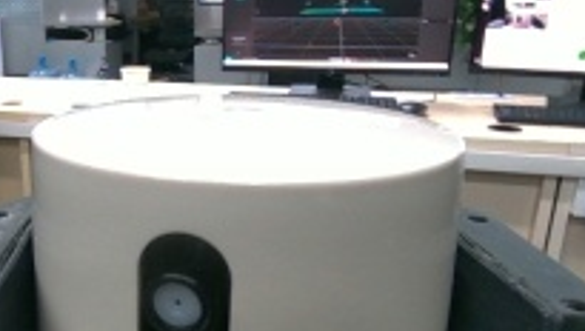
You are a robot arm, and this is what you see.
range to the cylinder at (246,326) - 6.6 centimetres
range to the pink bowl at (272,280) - no pink bowl in this image
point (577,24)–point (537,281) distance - 167.3 centimetres
